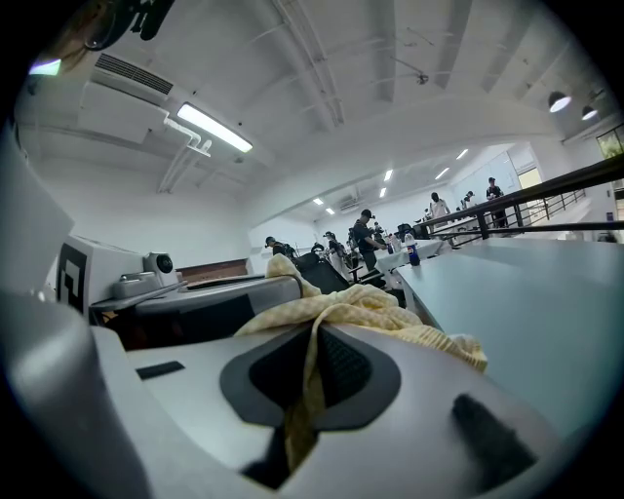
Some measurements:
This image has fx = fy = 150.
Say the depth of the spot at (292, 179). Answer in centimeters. roughly 287.5 cm
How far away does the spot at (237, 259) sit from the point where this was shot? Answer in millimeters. roughly 2955 mm
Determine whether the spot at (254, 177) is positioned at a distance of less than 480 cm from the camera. yes
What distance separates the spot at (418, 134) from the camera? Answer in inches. roughly 82.8 in
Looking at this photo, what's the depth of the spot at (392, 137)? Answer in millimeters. roughly 2250 mm
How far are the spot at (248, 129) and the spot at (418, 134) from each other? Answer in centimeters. roughly 316.7 cm
